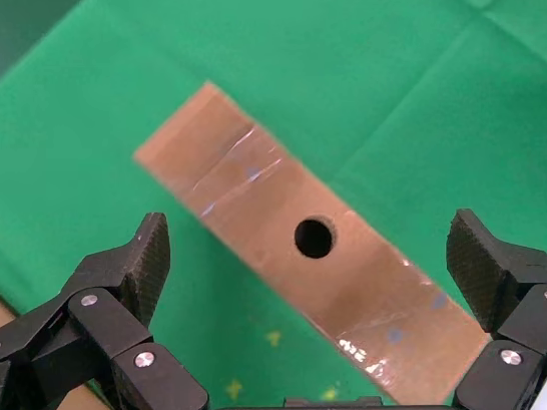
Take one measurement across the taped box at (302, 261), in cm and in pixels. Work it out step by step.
Real span: about 5.1 cm
Edge pixels: (275, 291), (351, 209)
Span in pixels = sqrt((351 - 275)^2 + (291 - 209)^2) = 112 px
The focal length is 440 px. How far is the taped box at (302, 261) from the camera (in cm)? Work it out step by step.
Distance = focal length * real span / span in pixels = 440 * 5.1 / 112 = 20.0 cm
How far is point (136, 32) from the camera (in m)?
0.452
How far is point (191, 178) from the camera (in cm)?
20.3
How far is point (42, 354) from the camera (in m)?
0.096
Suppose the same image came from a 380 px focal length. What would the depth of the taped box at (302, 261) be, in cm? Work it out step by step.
Distance = focal length * real span / span in pixels = 380 * 5.1 / 112 = 17.3 cm
